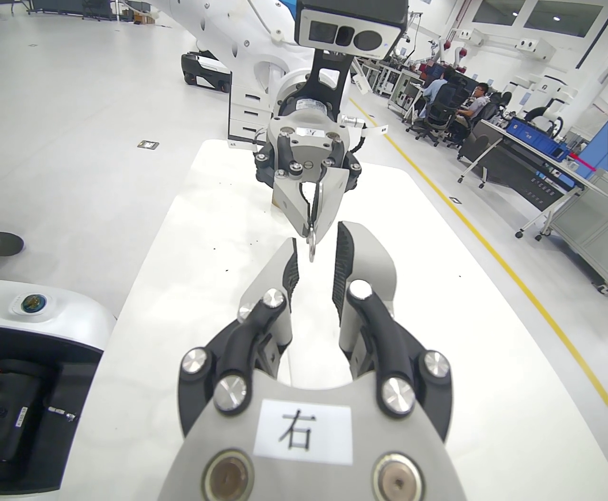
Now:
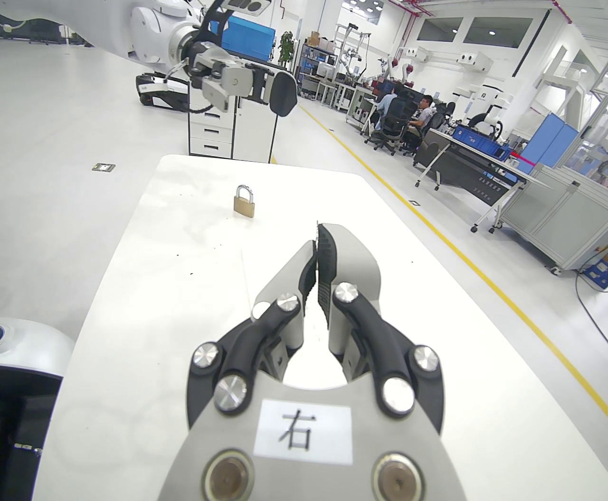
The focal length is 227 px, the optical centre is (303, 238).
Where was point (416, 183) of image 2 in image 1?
[459, 178]
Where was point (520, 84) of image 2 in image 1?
[584, 77]
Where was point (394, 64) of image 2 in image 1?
[446, 47]
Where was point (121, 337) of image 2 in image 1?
[159, 328]
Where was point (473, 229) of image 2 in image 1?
[518, 235]
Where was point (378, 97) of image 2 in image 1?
[426, 82]
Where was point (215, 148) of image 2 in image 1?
[253, 130]
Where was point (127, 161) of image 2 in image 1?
[170, 140]
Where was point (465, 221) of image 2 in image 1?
[510, 225]
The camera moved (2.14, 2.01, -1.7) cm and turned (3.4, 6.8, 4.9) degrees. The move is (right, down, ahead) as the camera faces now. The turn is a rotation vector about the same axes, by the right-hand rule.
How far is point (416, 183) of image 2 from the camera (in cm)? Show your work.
Match in image 1: (459, 178)
Lens distortion: small
With the camera's turn undone = (459, 178) rotated by (-3.4, -6.8, -4.9) degrees = (416, 185)
Parallax in y = 185 - 183 = 2 px, too small to triangulate
Estimated depth: about 336.6 cm
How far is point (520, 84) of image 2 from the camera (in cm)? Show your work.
Match in image 1: (584, 77)
Lens distortion: too large to triangulate
Estimated depth: about 452.3 cm
